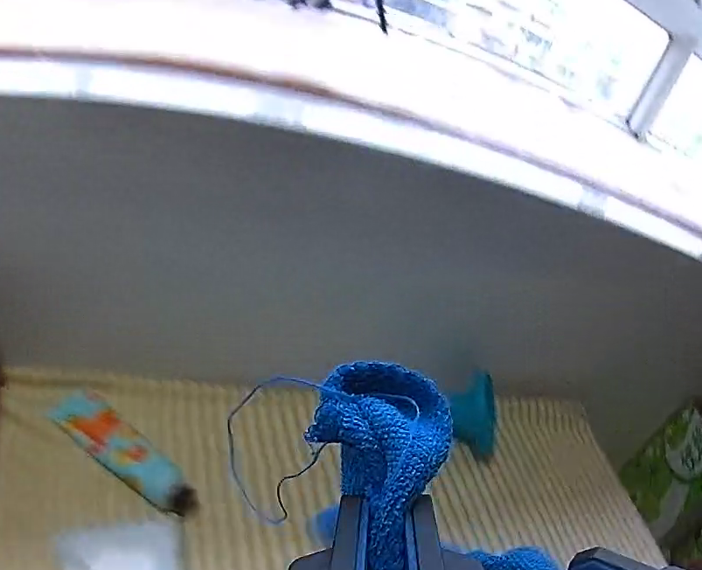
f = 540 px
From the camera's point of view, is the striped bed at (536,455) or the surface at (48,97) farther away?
The striped bed at (536,455) is the more distant one.
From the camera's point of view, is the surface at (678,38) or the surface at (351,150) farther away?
The surface at (678,38) is the more distant one.
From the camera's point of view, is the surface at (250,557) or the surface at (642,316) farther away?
The surface at (642,316) is the more distant one.
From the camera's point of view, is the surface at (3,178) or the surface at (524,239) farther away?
The surface at (524,239) is the more distant one.
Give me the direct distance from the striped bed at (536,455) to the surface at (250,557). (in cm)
About 25.7 centimetres, straight-line.
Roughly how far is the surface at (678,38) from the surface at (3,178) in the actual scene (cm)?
It's about 143.3 centimetres.
